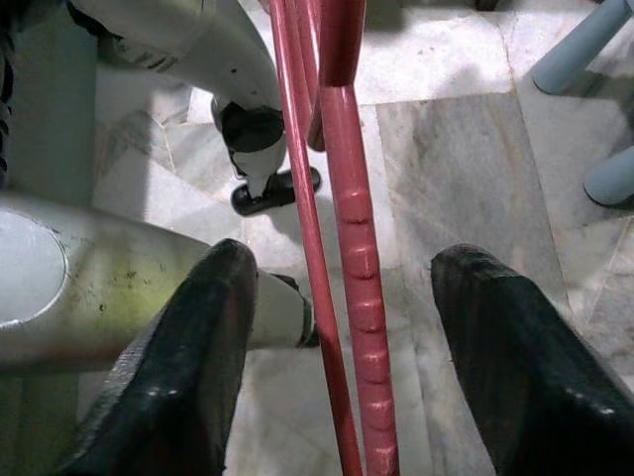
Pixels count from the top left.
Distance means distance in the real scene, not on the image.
A straight line from pixel (395,191) to pixel (18,224) would be 71 centimeters long.
Comparing how far pixel (609,106) and pixel (505,306) are from the camera, the farther is pixel (609,106).
Along the camera's viewing axis, pixel (35,245) is 18 centimeters out.
